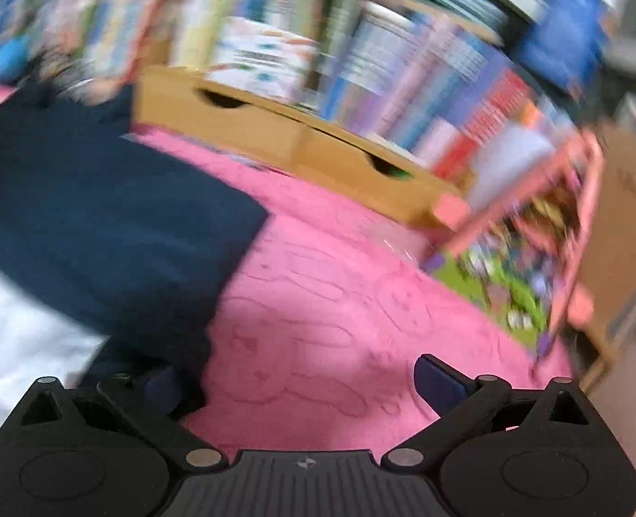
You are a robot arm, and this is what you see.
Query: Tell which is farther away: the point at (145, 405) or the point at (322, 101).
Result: the point at (322, 101)
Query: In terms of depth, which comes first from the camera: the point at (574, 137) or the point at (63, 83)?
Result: the point at (574, 137)
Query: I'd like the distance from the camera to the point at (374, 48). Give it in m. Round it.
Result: roughly 0.39 meters
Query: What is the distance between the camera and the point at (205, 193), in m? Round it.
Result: roughly 0.25 meters
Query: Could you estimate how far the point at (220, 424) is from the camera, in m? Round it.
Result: roughly 0.13 meters
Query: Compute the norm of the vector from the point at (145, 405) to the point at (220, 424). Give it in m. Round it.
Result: roughly 0.07 meters
